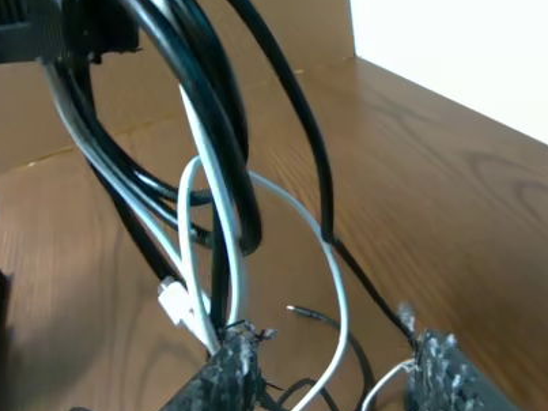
Q1. How far off is the spot at pixel x=400, y=177 from whoever took this picture? (in cm) Digits only.
A1. 60.4

Q2. Depth order question: does the spot at pixel x=212, y=70 come after the spot at pixel x=284, y=290 going away from the camera?
A2. No.

Q3. Measure how far the spot at pixel x=56, y=339 and the spot at pixel x=412, y=36 are from each other. (in cm) Digits only.
A3. 73.4

Q4. The spot at pixel x=412, y=36 — depth? (in cm) Digits only.
A4. 79.6

Q5. Which is the closer of the two, the spot at pixel x=56, y=339 or the spot at pixel x=256, y=131?
A5. spot at pixel x=56, y=339

Q6. How far is the spot at pixel x=284, y=290 away from the spot at pixel x=256, y=131? (in cm) Digits only.
A6. 40.4

Q7. From the spot at pixel x=212, y=70, how far is the spot at pixel x=400, y=177? (in cm) Digits only.
A7. 53.3

